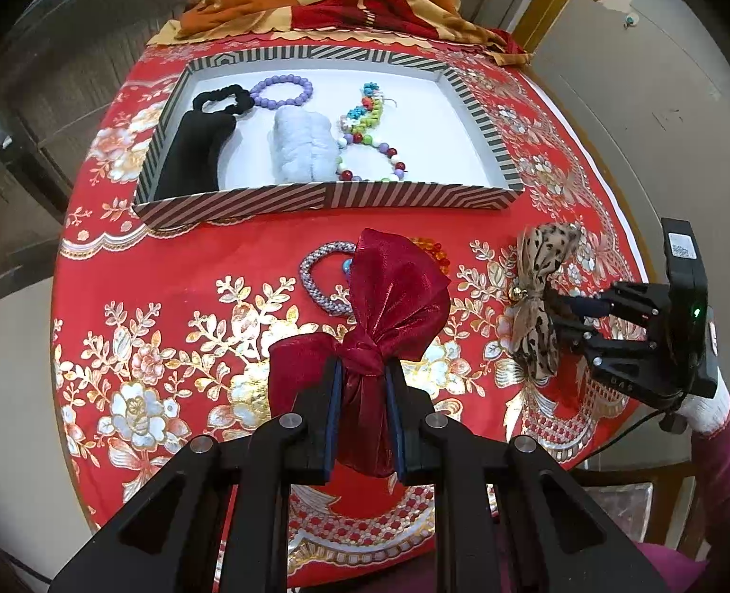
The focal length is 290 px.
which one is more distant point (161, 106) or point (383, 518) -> Point (161, 106)
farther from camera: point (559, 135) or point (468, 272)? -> Point (559, 135)
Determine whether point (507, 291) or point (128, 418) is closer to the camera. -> Point (128, 418)
